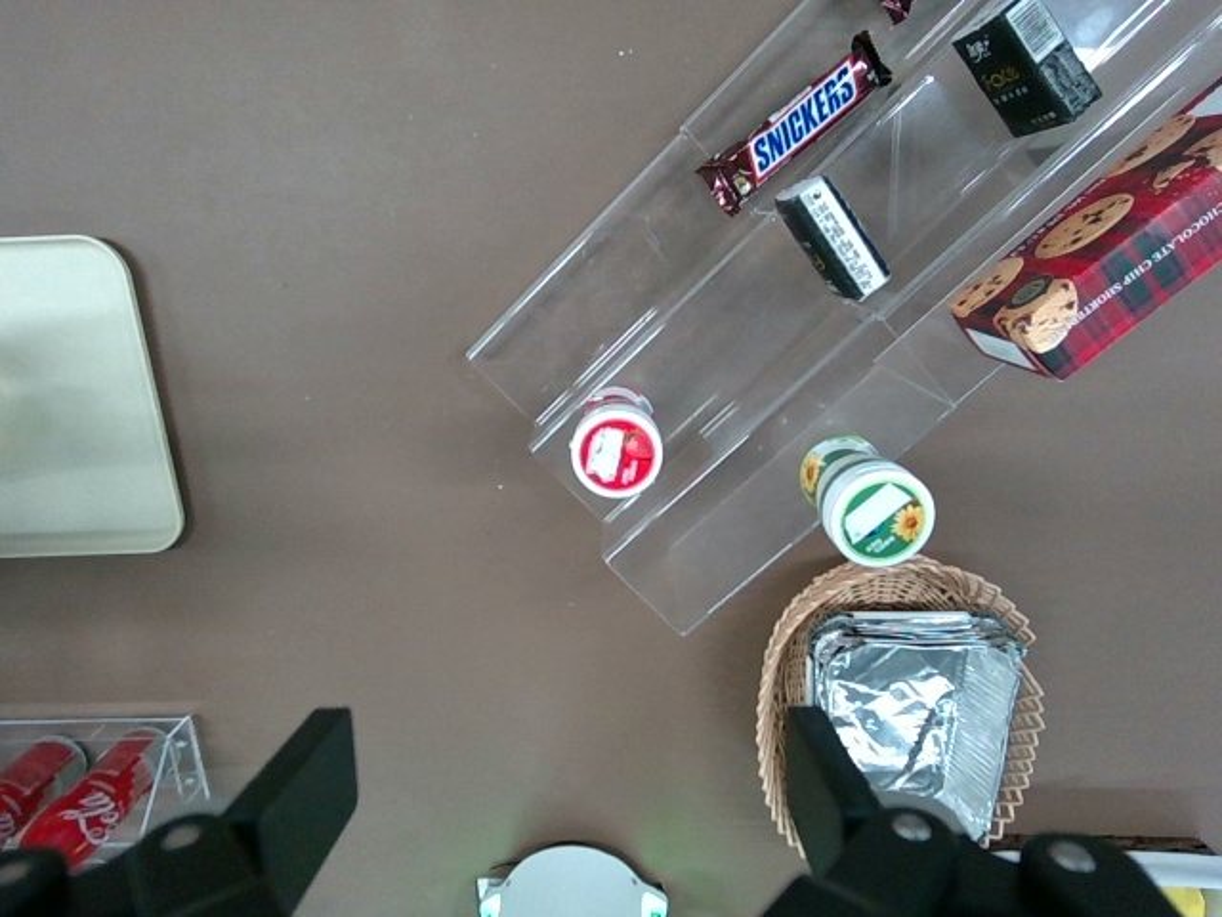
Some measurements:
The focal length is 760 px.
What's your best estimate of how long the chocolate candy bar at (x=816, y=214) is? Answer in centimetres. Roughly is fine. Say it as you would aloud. Seven centimetres.
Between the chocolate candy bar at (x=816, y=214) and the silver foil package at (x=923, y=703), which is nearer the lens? The chocolate candy bar.
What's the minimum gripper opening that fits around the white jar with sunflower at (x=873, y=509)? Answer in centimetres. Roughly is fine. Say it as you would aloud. Five centimetres.
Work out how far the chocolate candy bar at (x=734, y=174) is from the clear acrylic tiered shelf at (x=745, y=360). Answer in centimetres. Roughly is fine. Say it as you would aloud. Fifteen centimetres.
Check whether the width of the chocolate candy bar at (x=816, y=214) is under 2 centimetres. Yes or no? No.
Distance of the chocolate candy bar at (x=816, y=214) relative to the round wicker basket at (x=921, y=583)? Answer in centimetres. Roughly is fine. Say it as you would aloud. Thirty-four centimetres.
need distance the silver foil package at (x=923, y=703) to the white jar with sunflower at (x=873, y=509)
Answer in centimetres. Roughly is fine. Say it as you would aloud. Thirty centimetres.
